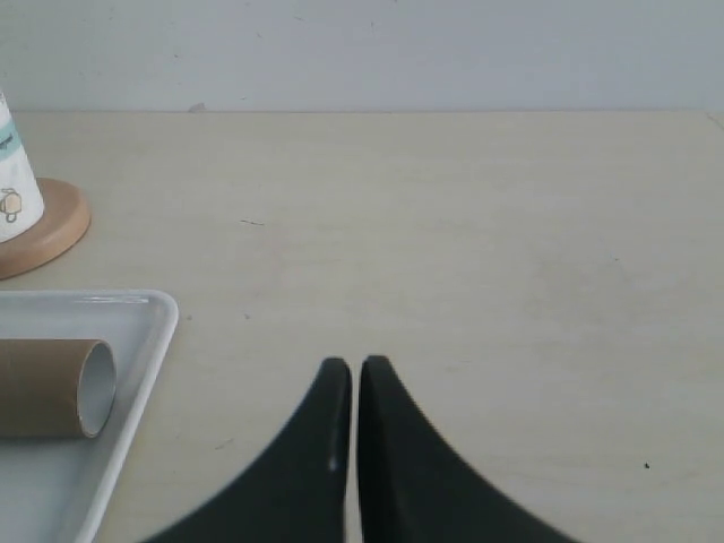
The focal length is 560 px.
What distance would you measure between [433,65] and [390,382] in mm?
581

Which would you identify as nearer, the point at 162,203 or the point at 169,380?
the point at 169,380

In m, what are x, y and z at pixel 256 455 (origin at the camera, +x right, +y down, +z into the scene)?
(-0.056, 0.111, 0.302)

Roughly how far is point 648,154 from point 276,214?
38.1cm

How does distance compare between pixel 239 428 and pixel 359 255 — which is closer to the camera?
pixel 239 428

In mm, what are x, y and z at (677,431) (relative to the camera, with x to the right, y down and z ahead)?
(174, 100, 309)

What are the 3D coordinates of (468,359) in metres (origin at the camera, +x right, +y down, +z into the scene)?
(0.069, 0.070, 0.353)

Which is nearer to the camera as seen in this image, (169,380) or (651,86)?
(169,380)

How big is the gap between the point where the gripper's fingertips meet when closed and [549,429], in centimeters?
22.8

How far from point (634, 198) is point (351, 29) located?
338mm

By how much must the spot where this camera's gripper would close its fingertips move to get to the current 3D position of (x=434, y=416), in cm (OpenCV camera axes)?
(4.3, 6.4, 19.8)

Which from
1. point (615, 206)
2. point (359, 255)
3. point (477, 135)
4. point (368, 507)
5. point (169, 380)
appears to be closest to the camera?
point (368, 507)

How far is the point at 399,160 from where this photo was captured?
22.51 inches

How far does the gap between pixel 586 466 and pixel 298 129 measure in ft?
1.53

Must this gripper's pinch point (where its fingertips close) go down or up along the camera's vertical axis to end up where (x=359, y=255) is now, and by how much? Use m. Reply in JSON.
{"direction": "up", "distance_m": 0.027}

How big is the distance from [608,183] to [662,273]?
0.13 metres

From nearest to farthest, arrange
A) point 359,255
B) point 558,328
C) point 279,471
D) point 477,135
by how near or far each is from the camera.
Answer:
point 279,471 → point 558,328 → point 359,255 → point 477,135

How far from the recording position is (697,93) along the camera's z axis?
64.2 cm

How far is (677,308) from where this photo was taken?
15.26 inches

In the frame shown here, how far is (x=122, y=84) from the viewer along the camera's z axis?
66.2 cm

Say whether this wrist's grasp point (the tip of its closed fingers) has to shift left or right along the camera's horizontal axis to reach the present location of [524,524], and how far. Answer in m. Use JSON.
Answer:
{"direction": "right", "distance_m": 0.019}

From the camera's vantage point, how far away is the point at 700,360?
0.35 meters

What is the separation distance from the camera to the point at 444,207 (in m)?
0.50

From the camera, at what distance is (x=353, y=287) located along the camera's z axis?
410 millimetres

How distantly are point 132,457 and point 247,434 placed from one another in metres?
0.06

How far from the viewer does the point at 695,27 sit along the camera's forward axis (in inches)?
23.50

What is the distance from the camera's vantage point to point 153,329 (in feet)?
1.23
